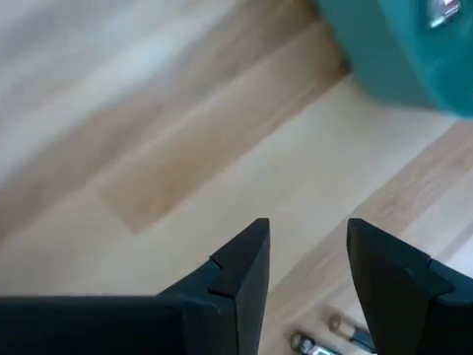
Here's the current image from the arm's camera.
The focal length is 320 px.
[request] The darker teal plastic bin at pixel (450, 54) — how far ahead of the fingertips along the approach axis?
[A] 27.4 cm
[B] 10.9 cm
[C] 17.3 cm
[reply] [C]
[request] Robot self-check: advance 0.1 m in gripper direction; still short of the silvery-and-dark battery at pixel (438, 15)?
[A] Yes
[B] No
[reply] [A]
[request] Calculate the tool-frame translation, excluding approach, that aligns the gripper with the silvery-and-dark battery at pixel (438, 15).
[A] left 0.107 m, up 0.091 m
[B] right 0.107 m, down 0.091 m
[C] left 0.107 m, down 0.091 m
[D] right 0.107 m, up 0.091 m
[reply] [D]
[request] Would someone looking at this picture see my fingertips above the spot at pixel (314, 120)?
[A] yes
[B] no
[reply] [B]
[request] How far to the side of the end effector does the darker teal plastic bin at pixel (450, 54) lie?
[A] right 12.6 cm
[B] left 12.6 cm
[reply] [A]
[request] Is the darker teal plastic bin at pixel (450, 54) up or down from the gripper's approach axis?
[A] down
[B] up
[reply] [B]
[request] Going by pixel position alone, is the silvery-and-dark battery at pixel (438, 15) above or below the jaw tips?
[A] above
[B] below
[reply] [A]
